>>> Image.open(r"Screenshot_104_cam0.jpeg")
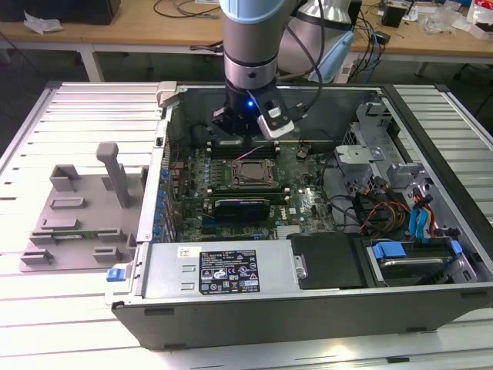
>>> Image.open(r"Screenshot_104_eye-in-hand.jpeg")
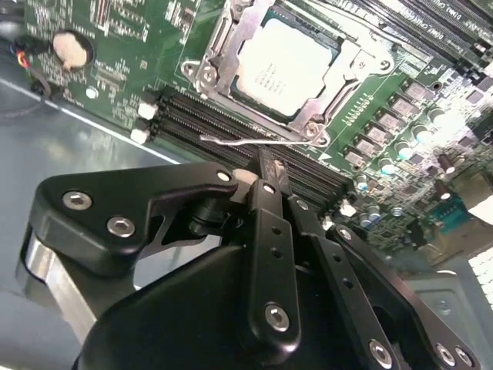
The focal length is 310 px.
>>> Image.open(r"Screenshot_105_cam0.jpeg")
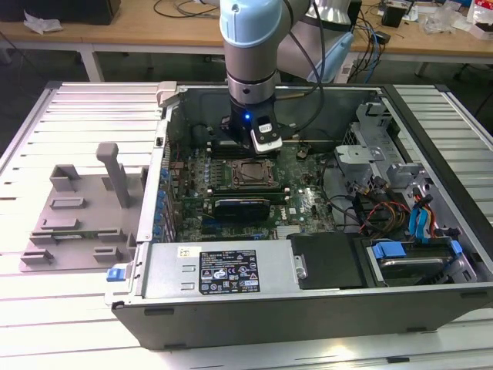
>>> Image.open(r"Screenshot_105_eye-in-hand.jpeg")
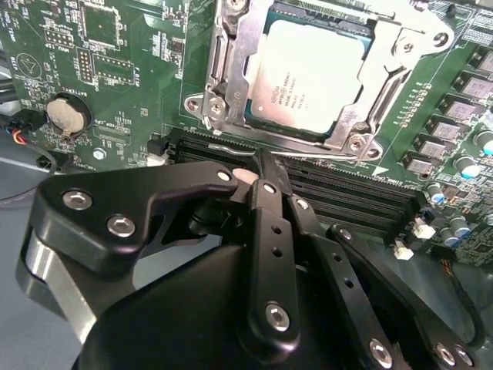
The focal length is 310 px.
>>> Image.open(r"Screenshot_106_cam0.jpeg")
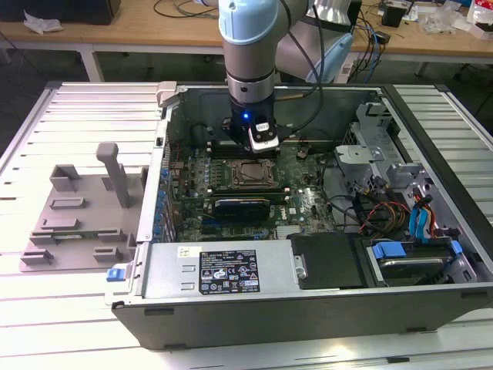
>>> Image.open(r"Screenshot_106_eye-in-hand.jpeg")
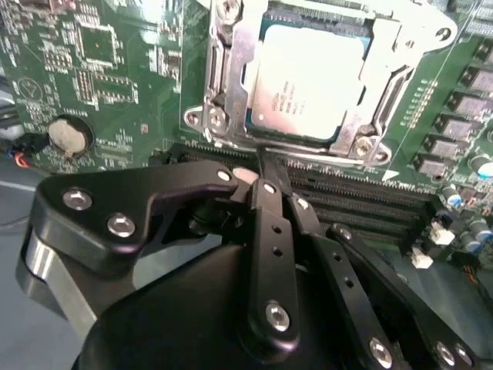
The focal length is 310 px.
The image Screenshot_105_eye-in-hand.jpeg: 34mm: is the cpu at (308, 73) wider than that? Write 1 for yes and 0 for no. 1
